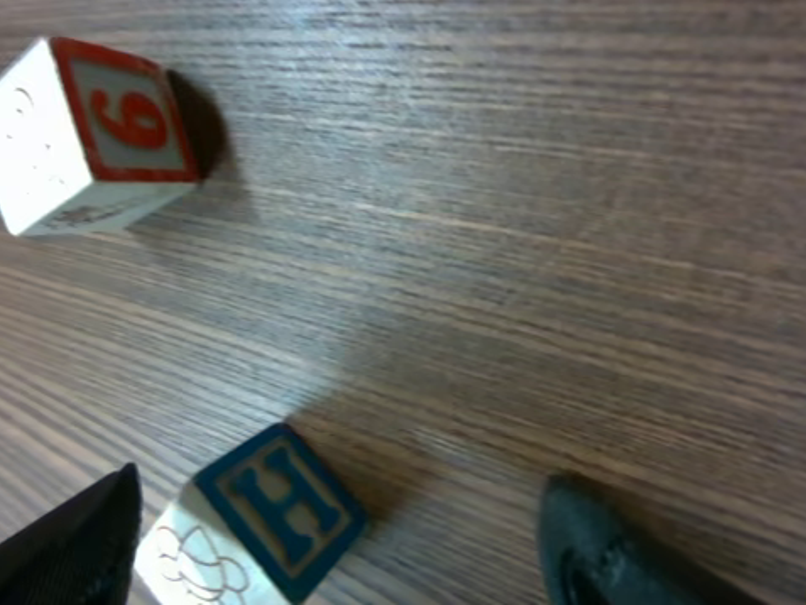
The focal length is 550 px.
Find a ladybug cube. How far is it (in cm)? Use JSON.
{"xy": [76, 115], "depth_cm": 10.1}
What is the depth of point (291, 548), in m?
0.099
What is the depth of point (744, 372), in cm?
7.9
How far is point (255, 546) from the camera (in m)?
0.095
